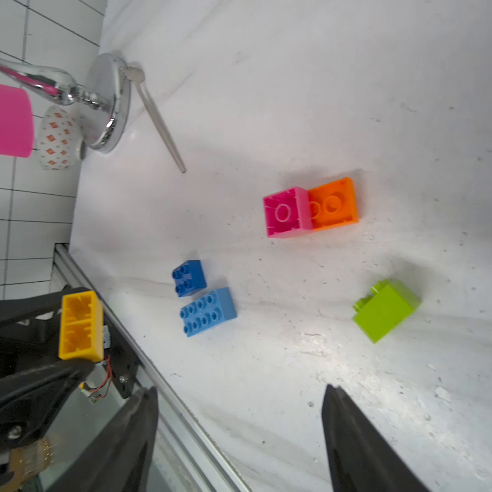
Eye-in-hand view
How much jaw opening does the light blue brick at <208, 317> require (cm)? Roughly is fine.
3 cm
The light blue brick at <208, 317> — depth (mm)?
282 mm
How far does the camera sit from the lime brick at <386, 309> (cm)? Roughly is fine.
17 cm
